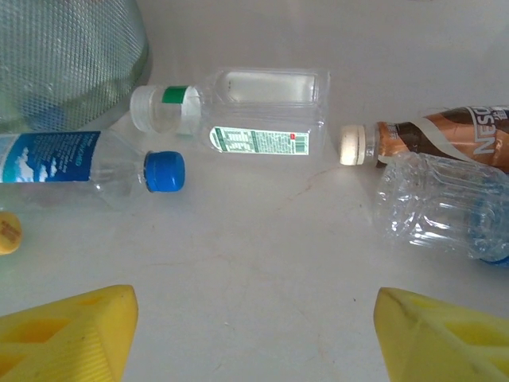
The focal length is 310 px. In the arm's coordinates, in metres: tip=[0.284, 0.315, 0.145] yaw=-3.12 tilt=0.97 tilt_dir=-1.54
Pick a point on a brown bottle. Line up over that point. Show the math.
Brown bottle: at (445, 135)
Where the gripper would land: (258, 335)
Offset right in the picture ≈ 0.135 m
Offset up in the picture ≈ 0.126 m
Picture right, in the arm's axes = (cos(yaw), sin(yaw)) = (cos(-3.12), sin(-3.12)) = (-1.000, -0.022)
Picture up, in the arm's axes = (-sin(yaw), cos(yaw)) = (0.022, -1.000)
Move = offset right × picture right + offset up × picture up = 0.135 × (-1.000, -0.022) + 0.126 × (0.022, -1.000) = (-0.132, -0.129) m
New position = tip + move = (0.284, 0.315) + (-0.132, -0.129) = (0.152, 0.186) m
Length of the move = √((-0.132)² + (-0.129)²) = 0.185 m
Lined up to begin with (within 0.02 m)? 0.185 ≥ 0.02, so no
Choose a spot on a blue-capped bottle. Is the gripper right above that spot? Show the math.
Blue-capped bottle: at (80, 163)
Where the gripper would land: (258, 335)
Offset right in the picture ≈ -0.119 m
Offset up in the picture ≈ 0.100 m
Picture right, in the arm's axes = (cos(yaw), sin(yaw)) = (cos(-3.12), sin(-3.12)) = (-1.000, -0.022)
Picture up, in the arm's axes = (-sin(yaw), cos(yaw)) = (0.022, -1.000)
Move = offset right × picture right + offset up × picture up = -0.119 × (-1.000, -0.022) + 0.100 × (0.022, -1.000) = (0.121, -0.097) m
New position = tip + move = (0.284, 0.315) + (0.121, -0.097) = (0.405, 0.218) m
Length of the move = √(0.121² + (-0.097)²) = 0.155 m
Lined up (within 0.02 m)? 0.155 ≥ 0.02, so no
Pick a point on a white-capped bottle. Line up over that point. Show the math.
White-capped bottle: at (254, 111)
Where the gripper would land: (258, 335)
Offset right in the picture ≈ -0.002 m
Offset up in the picture ≈ 0.145 m
Picture right, in the arm's axes = (cos(yaw), sin(yaw)) = (cos(-3.12), sin(-3.12)) = (-1.000, -0.022)
Picture up, in the arm's axes = (-sin(yaw), cos(yaw)) = (0.022, -1.000)
Move = offset right × picture right + offset up × picture up = -0.002 × (-1.000, -0.022) + 0.145 × (0.022, -1.000) = (0.005, -0.145) m
New position = tip + move = (0.284, 0.315) + (0.005, -0.145) = (0.289, 0.170) m
Length of the move = √(0.005² + (-0.145)²) = 0.145 m
Lined up to begin with (within 0.02 m)? 0.145 ≥ 0.02, so no
